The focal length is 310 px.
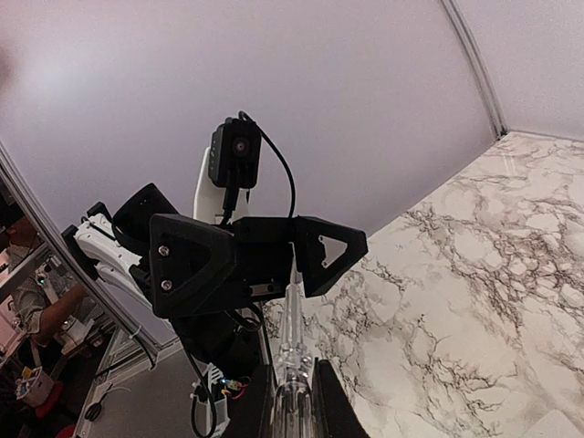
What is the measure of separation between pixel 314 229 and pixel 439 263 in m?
0.297

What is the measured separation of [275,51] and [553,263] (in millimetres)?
578

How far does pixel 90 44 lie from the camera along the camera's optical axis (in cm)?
47.1

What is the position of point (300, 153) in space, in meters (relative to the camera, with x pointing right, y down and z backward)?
(0.031, -0.124, -0.613)

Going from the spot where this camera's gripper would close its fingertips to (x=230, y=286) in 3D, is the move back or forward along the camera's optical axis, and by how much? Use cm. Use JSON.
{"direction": "forward", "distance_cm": 12.5}

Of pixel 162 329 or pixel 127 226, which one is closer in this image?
pixel 127 226

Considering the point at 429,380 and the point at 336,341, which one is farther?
the point at 336,341

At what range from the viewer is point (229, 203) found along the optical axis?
24.4cm

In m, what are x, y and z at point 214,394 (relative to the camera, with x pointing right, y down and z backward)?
(-0.116, 0.294, -0.456)

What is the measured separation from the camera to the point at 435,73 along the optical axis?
2.012ft

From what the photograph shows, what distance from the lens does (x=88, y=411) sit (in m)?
0.565

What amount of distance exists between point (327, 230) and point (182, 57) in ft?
1.576

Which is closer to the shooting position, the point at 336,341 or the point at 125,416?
the point at 336,341

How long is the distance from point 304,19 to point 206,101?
253 millimetres

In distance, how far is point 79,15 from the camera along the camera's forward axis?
1.464 ft

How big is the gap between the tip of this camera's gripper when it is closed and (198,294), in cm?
8.6

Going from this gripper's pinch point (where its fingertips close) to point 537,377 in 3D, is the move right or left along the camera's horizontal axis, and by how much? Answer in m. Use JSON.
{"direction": "right", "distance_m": 0.247}

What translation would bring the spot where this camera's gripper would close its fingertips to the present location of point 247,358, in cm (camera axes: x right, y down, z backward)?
(-6.0, 16.8, -35.9)

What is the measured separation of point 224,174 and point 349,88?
0.458 m

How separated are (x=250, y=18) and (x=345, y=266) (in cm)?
52.5

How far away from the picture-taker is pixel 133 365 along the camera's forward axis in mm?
670

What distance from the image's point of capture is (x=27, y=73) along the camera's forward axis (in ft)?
1.488

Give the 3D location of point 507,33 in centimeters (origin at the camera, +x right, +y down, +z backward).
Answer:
(47.0, -38.7, -46.8)

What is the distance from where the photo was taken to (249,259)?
0.238 m

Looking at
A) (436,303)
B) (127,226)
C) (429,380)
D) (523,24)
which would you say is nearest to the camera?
(127,226)

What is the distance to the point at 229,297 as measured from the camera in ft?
0.705

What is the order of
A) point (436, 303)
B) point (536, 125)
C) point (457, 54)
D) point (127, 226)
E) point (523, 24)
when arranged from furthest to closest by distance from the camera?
point (457, 54) > point (536, 125) > point (523, 24) > point (436, 303) > point (127, 226)
